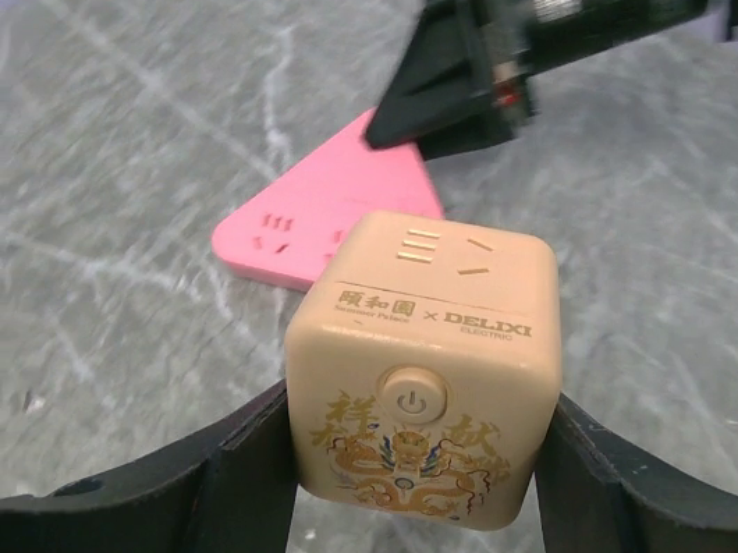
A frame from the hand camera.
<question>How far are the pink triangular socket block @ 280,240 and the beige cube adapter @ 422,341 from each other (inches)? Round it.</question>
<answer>9</answer>
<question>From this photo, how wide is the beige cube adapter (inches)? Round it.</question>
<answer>2</answer>
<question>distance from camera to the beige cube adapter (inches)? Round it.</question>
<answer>4</answer>
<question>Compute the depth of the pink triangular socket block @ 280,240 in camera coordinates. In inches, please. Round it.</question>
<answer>12</answer>
